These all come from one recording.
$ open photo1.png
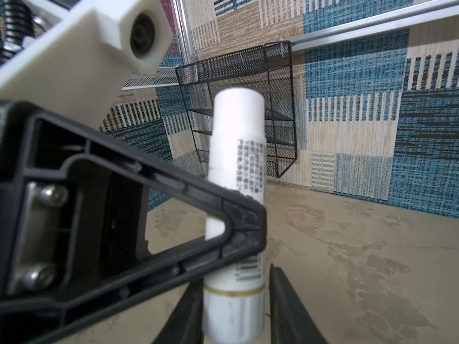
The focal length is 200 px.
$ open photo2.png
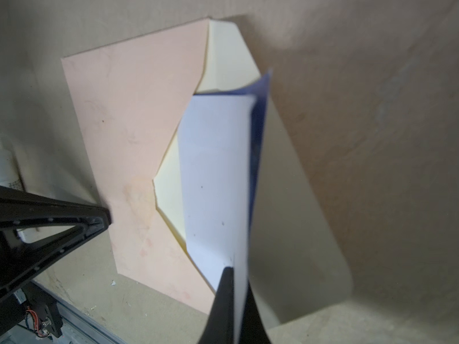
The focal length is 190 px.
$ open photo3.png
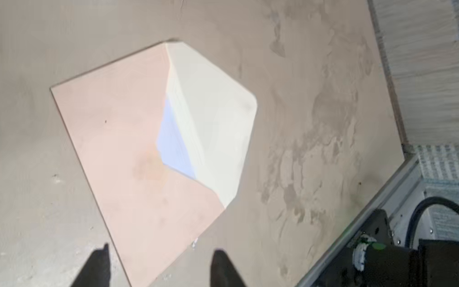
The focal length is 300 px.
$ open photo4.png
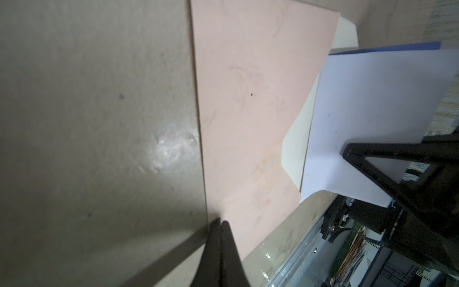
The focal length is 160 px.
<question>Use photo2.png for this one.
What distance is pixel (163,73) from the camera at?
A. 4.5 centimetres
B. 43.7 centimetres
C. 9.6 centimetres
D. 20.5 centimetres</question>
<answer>C</answer>
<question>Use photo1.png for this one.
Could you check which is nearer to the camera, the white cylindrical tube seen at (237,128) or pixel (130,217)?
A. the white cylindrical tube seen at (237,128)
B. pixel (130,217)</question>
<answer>A</answer>
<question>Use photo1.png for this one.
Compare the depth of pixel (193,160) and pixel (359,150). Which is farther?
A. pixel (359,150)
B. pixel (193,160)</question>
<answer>B</answer>
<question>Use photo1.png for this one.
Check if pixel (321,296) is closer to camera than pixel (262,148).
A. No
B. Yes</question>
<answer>A</answer>
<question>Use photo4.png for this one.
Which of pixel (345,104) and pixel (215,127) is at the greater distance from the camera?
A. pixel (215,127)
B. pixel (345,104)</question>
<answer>B</answer>
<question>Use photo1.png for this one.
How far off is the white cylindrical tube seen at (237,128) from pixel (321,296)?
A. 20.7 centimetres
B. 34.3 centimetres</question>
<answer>B</answer>
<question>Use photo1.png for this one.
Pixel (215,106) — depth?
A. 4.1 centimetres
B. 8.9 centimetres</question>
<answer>B</answer>
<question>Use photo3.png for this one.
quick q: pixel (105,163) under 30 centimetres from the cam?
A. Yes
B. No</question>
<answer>A</answer>
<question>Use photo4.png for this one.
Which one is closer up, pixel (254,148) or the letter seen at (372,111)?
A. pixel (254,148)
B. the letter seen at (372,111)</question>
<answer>A</answer>
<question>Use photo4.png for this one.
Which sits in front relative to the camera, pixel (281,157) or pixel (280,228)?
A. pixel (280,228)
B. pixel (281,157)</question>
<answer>B</answer>
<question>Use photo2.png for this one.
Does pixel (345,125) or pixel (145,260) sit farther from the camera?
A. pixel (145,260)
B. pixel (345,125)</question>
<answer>A</answer>
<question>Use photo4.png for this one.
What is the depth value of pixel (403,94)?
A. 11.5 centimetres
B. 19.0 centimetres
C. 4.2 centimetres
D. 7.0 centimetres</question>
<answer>A</answer>
